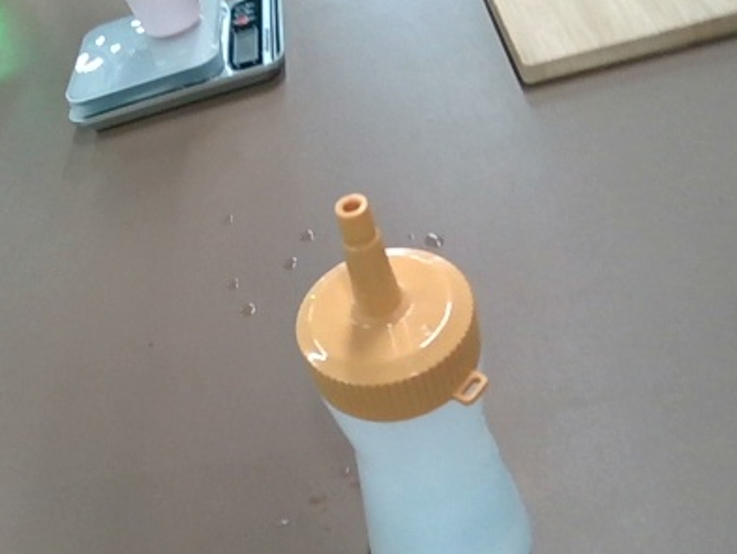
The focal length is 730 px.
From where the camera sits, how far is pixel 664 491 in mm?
321

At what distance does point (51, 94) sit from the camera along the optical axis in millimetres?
727

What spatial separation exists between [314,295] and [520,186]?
287mm

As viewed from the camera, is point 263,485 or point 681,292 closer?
point 263,485

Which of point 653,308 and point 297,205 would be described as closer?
point 653,308

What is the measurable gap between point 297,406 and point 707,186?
266 mm

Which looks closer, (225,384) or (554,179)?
(225,384)

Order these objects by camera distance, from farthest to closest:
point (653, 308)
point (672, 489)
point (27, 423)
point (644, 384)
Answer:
1. point (27, 423)
2. point (653, 308)
3. point (644, 384)
4. point (672, 489)

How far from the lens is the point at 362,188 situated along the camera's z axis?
0.51 m

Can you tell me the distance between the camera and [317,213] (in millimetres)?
503

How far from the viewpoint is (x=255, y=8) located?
0.70m

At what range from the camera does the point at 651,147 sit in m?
0.47

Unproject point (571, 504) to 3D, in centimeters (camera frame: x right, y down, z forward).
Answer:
(8.9, 10.1, 32.5)

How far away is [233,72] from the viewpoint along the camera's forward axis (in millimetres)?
624

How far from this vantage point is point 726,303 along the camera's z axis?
0.38 meters

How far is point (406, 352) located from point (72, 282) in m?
0.39

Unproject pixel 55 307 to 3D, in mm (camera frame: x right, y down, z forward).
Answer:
(-223, 21, 495)

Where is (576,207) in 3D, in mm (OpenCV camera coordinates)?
(122, -40, 452)

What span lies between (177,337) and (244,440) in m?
0.10

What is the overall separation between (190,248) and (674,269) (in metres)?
0.30

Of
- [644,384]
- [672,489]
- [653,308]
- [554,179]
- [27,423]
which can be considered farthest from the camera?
[554,179]

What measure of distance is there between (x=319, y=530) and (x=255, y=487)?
4.4 centimetres

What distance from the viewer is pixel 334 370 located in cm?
20.2
